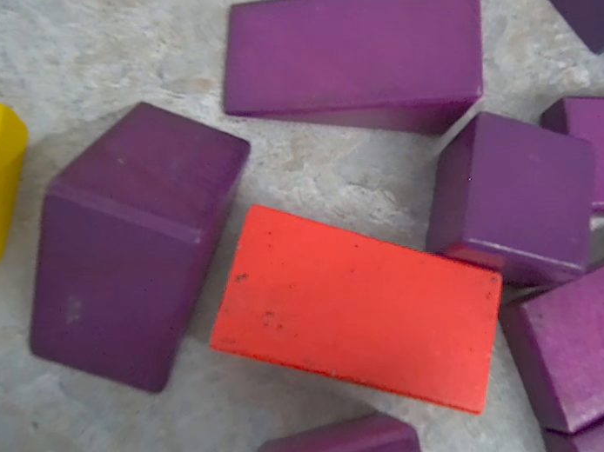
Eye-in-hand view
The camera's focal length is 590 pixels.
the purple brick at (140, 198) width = 30 mm.
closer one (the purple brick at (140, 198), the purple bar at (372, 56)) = The purple brick.
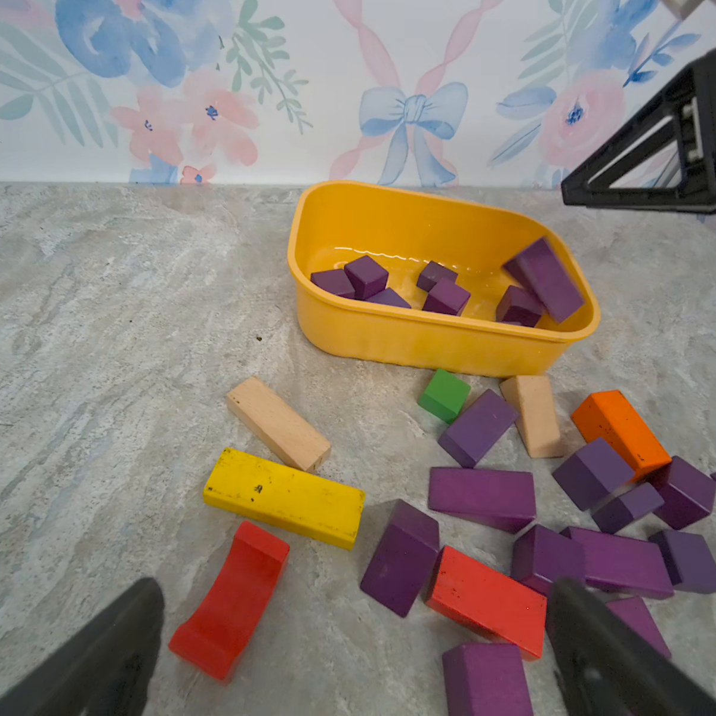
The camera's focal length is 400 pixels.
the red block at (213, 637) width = 28 mm.
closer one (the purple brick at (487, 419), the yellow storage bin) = The purple brick.
